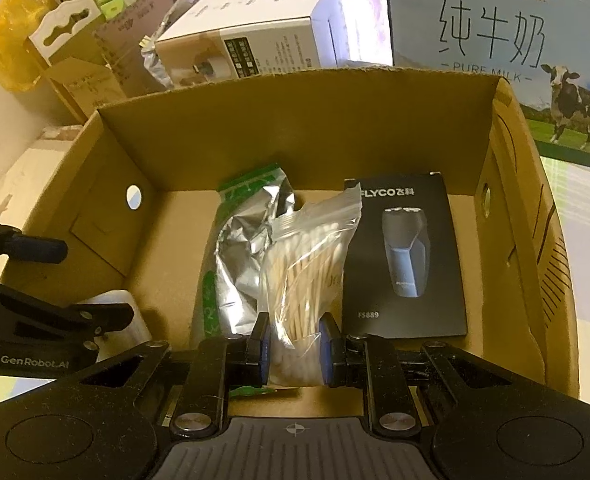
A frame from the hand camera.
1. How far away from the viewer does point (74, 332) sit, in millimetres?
139
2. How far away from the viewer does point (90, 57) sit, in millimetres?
792
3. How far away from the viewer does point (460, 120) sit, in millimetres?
215
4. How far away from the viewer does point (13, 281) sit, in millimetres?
190
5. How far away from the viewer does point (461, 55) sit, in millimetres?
236
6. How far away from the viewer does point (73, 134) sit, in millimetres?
1083
